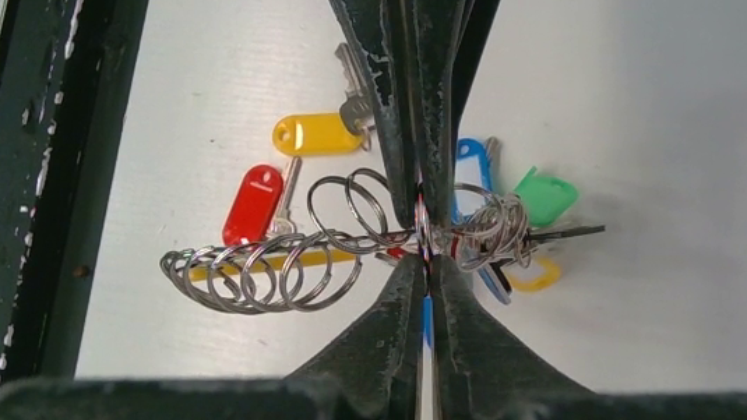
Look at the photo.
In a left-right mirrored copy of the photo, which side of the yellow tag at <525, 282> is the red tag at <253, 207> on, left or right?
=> right
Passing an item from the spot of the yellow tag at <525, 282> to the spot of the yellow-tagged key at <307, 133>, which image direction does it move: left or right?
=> left
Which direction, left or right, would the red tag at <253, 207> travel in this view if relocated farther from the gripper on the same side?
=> left
